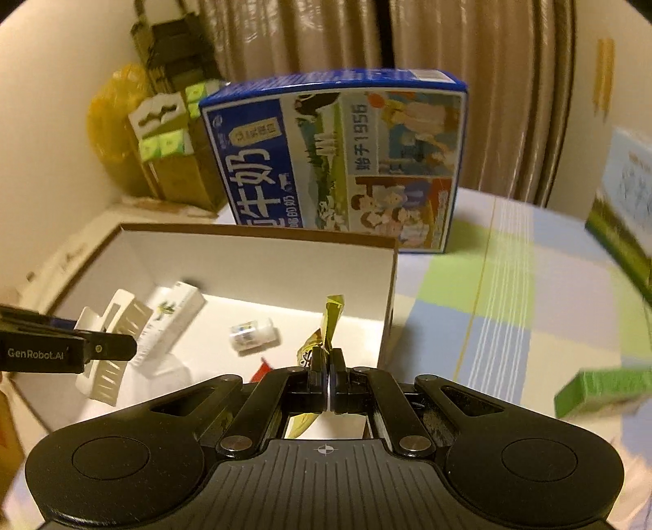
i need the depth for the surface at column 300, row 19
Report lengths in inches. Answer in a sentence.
The depth is 41.6 inches.
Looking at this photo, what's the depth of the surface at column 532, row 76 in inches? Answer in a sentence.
It's 30.0 inches away.
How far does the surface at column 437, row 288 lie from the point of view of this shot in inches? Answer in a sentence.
It's roughly 13.8 inches from the lens.
